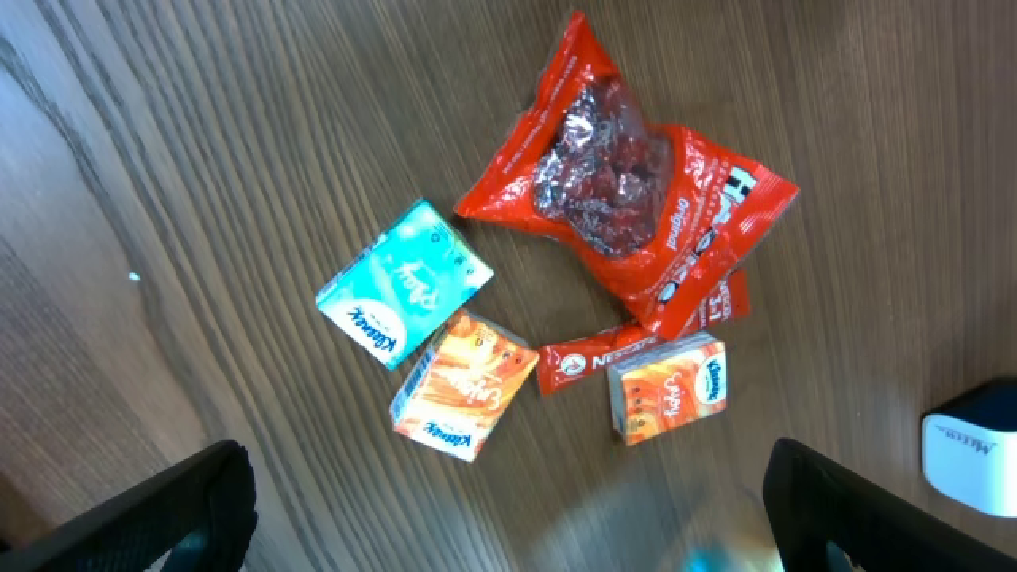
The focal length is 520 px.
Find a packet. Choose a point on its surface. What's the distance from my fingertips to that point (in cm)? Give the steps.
Where the fingertips would meet: pixel (504, 469), depth ≈ 9.5 cm
Packet: pixel (474, 366), depth ≈ 27.5 cm
Forward = object depth - fingertip depth = 27.5 - 9.5 = 18.0 cm
Right of the fingertips ≈ -1.8 cm
Down from the fingertips ≈ 0.8 cm
Distance = sqrt(forward^2 + right^2 + down^2) = sqrt(18.0^2 + (-1.8)^2 + 0.8^2) = 18.1 cm
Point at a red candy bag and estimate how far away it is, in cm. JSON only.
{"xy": [620, 185], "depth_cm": 26.4}
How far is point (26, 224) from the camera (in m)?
0.23
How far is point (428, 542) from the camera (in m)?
0.33
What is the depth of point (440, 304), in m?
0.26
